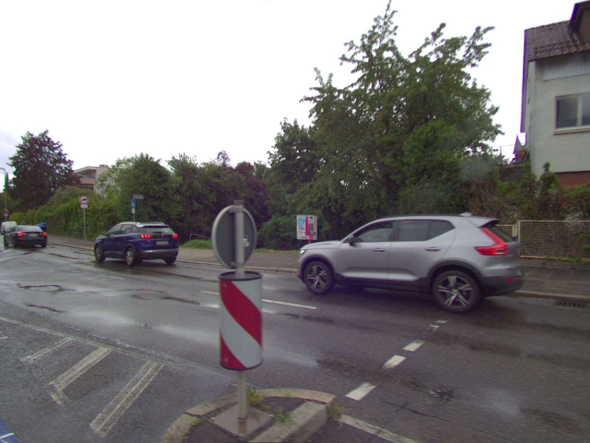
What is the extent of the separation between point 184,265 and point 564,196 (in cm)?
1206

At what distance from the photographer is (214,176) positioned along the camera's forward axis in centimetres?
3020

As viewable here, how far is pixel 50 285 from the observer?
29.2ft

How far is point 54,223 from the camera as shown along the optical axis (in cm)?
3677

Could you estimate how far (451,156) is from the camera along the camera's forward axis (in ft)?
42.0

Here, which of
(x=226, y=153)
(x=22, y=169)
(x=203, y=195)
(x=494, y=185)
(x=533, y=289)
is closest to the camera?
(x=533, y=289)

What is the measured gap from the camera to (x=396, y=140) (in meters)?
15.5

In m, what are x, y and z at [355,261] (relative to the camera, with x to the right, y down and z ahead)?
(1.17, 0.75, 7.25)

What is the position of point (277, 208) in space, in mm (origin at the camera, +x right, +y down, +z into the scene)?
(-1919, -1303, 38508)

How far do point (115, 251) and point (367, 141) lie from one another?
11.1 meters

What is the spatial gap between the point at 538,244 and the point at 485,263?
75 centimetres

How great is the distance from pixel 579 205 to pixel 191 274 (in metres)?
10.8

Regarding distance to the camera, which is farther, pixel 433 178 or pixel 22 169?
pixel 22 169

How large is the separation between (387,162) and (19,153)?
2395 inches

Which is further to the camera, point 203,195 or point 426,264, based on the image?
point 203,195

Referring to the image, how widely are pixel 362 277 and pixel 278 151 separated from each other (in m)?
26.2

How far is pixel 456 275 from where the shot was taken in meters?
6.23

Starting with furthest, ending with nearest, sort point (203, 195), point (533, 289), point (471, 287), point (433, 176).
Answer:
point (203, 195), point (433, 176), point (471, 287), point (533, 289)

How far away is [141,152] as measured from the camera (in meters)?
25.6

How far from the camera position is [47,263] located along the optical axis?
14.5m

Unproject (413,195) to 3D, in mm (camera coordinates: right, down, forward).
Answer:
(4167, -875, 13339)

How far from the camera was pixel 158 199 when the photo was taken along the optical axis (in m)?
26.9

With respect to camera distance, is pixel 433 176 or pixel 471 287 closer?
pixel 471 287
